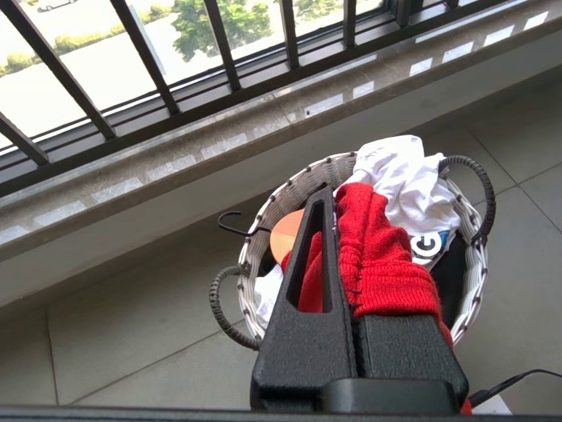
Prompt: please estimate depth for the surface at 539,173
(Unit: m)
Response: Depth: 0.959 m.

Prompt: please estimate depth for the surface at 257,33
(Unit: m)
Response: Depth: 0.746 m.

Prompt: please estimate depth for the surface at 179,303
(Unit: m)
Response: Depth: 0.916 m.

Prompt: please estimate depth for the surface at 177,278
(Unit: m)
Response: Depth: 0.948 m.

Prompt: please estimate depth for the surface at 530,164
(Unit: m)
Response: Depth: 0.974 m.

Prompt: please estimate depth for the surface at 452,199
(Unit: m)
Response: Depth: 0.560 m.

